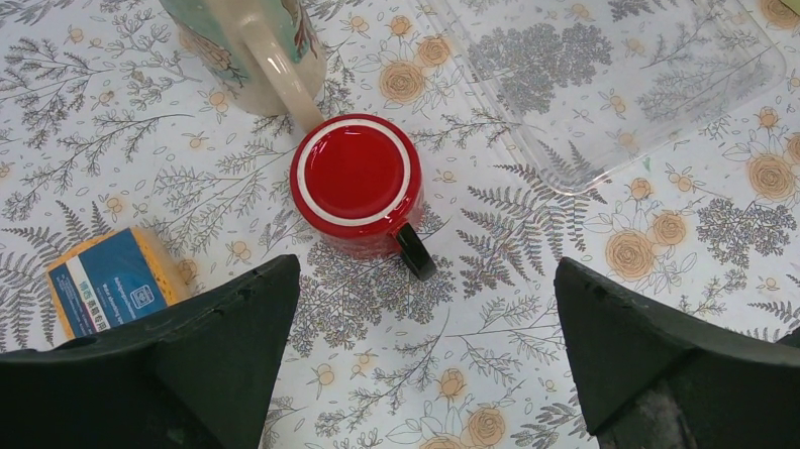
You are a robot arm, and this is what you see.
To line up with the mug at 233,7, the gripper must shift left.
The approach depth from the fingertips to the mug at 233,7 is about seventeen centimetres.
